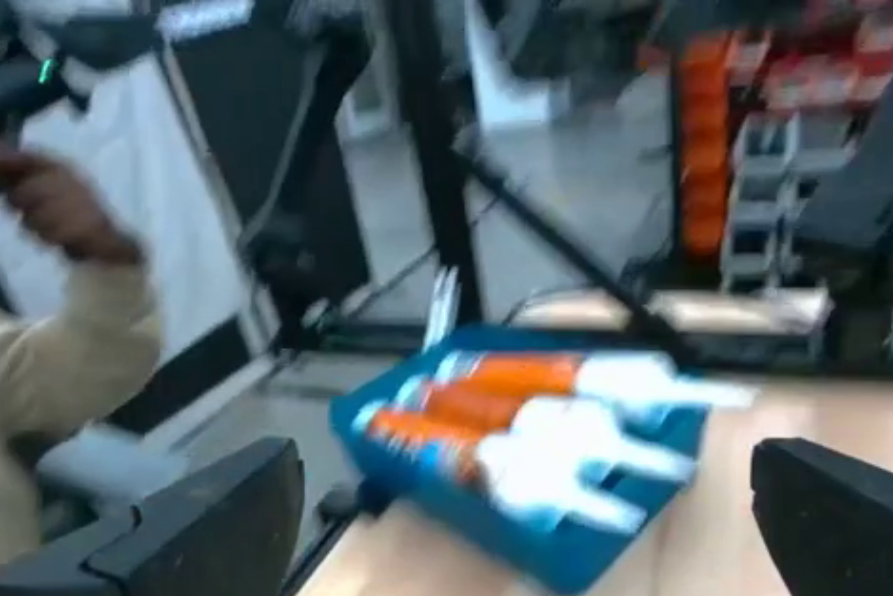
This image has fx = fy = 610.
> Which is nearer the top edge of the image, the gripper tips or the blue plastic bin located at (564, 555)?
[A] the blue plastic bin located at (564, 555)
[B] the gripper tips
[B]
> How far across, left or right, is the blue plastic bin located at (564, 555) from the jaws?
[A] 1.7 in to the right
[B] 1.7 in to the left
[A]
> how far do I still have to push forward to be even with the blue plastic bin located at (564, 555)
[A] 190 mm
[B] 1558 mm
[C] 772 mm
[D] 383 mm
[A]
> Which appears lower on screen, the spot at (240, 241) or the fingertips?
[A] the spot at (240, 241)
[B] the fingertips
[B]
